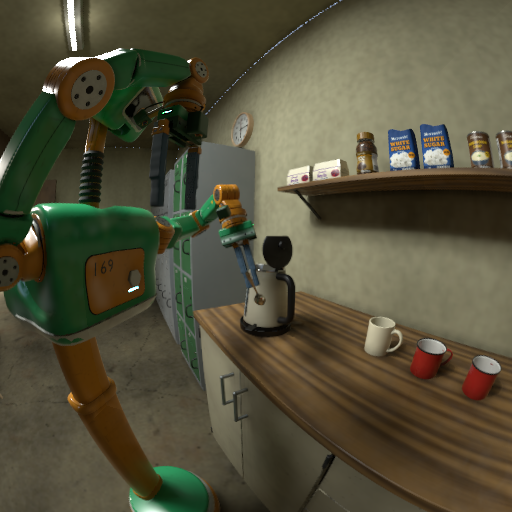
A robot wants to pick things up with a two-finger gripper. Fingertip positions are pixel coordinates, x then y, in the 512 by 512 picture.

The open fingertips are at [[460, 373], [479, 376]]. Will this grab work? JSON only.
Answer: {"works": true}

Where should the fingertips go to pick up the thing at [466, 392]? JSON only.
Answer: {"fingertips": [[465, 372], [493, 387]]}

